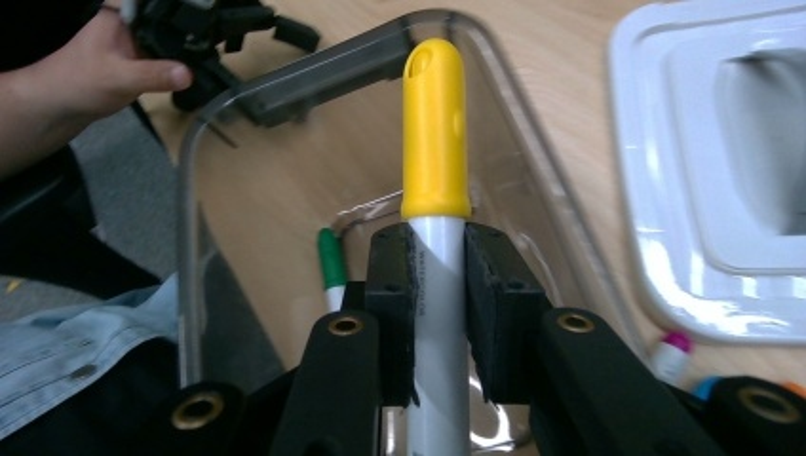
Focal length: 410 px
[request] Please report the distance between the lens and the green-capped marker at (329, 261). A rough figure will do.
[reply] The camera sees the green-capped marker at (329, 261) at a depth of 30cm.
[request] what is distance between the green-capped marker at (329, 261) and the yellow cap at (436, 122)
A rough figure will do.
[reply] The green-capped marker at (329, 261) and the yellow cap at (436, 122) sit about 20cm from each other.
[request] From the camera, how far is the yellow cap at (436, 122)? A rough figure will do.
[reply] In this image, the depth of the yellow cap at (436, 122) is roughly 11cm.
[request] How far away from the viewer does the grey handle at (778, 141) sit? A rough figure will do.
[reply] The grey handle at (778, 141) is at a depth of 25cm.
